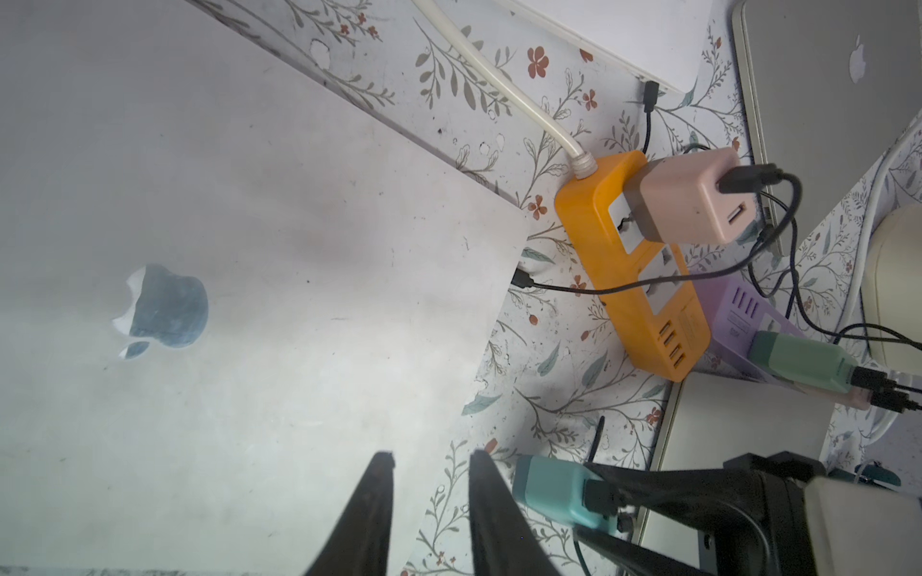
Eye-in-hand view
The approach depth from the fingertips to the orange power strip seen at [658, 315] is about 119 mm.
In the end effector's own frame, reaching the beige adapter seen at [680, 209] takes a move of 125 mm to the right, 46 mm up and 103 mm forward.
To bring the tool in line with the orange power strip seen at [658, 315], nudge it right.
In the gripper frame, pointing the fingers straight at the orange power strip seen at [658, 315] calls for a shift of 144 mm to the right and 24 mm down.
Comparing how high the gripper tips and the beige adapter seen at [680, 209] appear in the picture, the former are lower.
